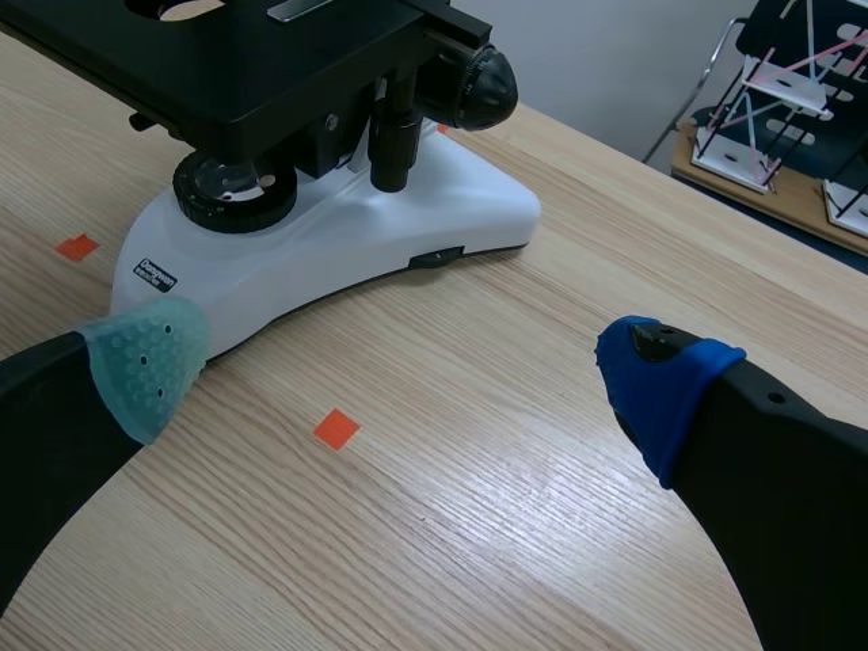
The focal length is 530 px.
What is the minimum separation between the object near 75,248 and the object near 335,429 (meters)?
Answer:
Approximately 0.20 metres.
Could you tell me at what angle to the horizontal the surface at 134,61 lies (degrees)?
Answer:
Approximately 2 degrees.
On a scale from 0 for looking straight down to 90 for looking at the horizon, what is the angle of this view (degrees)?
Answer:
Approximately 35 degrees.
